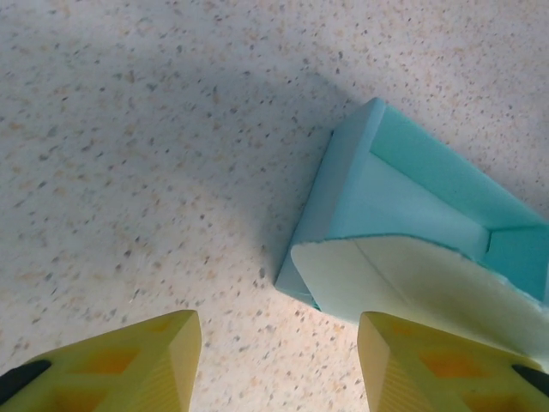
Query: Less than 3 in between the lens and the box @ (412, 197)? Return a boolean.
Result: false
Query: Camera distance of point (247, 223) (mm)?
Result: 171
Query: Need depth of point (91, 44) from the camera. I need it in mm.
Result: 150
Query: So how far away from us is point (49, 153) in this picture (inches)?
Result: 5.5
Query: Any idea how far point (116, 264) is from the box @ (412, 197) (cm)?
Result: 17.5
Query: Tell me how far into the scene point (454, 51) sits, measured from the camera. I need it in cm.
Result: 25.4
